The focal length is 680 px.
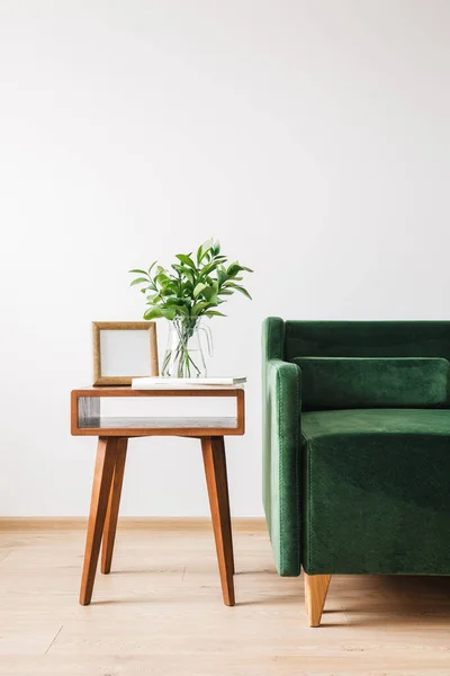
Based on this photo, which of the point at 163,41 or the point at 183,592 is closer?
the point at 183,592

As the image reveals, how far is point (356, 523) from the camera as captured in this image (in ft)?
5.02

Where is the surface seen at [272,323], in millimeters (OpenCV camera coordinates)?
(150, -44, 2135)

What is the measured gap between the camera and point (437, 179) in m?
2.49

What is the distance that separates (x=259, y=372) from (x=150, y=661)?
125 cm

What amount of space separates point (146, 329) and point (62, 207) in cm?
80

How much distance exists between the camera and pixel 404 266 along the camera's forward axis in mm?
2492

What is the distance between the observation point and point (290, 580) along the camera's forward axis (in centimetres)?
194

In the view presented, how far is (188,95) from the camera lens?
8.19 feet

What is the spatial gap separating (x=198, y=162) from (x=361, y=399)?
1.05 meters

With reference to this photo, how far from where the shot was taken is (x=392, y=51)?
8.16 feet

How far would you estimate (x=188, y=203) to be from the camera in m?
2.50

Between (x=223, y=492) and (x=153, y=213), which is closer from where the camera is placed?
(x=223, y=492)

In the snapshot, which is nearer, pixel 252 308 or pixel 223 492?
pixel 223 492

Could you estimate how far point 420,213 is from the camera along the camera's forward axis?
2494 millimetres

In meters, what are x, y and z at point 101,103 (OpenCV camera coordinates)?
(-0.45, -0.86, 2.49)

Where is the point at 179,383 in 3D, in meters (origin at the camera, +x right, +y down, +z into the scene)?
(-0.12, 0.12, 1.75)

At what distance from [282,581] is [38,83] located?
1908mm

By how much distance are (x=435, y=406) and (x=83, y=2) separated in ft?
6.20

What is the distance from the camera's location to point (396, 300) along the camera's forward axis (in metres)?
2.49

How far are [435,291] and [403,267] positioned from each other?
0.15 m
